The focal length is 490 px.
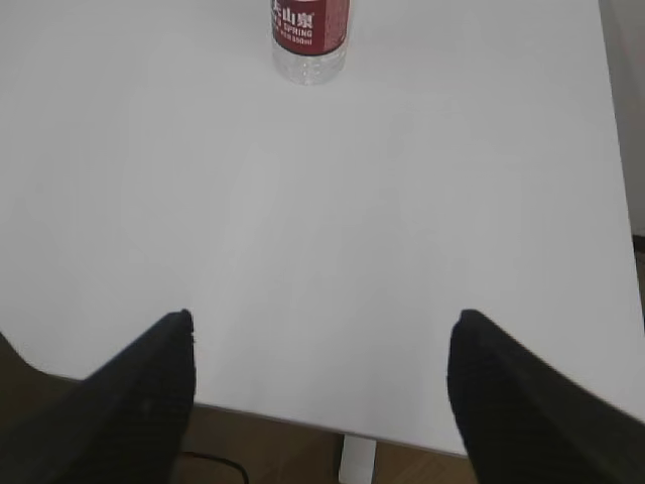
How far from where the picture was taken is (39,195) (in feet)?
1.21

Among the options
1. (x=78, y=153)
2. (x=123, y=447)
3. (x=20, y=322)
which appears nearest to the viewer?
(x=123, y=447)

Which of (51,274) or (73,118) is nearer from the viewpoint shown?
(51,274)

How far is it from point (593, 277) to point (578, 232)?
3.7 centimetres

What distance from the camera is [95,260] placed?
34.8 cm

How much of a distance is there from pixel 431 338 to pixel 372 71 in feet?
0.80

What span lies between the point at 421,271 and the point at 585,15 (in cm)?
33.8

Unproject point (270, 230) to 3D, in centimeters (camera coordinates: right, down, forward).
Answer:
(-4.1, 0.5, 36.7)

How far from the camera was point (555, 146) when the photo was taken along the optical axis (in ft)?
1.38

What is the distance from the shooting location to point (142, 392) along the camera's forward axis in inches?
3.43

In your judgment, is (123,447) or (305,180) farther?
(305,180)

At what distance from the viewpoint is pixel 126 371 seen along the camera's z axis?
88mm

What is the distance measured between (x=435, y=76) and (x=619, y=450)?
1.376ft

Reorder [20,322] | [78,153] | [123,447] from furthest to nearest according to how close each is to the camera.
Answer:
[78,153] > [20,322] > [123,447]

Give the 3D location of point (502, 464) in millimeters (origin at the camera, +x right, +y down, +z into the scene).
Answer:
(32, 44, 91)

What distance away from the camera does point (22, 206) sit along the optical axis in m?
0.36

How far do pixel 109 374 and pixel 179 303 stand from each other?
260 millimetres

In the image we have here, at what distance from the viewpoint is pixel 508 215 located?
386 millimetres

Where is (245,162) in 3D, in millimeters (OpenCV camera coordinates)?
(-64, -49, 394)

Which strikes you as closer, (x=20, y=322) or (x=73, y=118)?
(x=20, y=322)

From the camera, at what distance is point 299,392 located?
0.32 m

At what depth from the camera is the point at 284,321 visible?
1.104 feet

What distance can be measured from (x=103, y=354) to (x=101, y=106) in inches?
8.11
